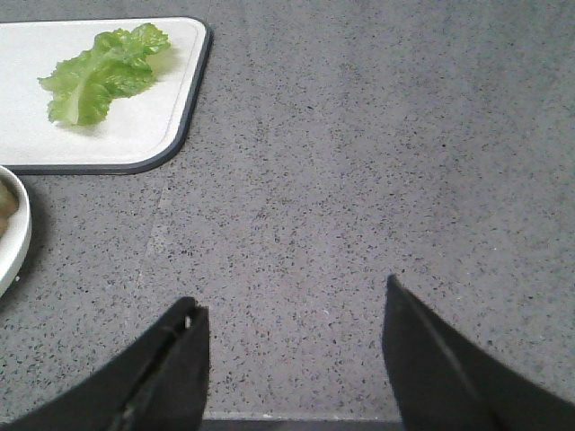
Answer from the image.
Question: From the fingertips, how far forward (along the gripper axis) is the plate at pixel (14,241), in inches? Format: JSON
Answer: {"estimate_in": 7.9}

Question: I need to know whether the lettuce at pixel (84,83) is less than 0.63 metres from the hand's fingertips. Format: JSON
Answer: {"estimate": true}

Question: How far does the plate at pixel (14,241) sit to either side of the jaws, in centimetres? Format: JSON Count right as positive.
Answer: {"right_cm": -20.4}

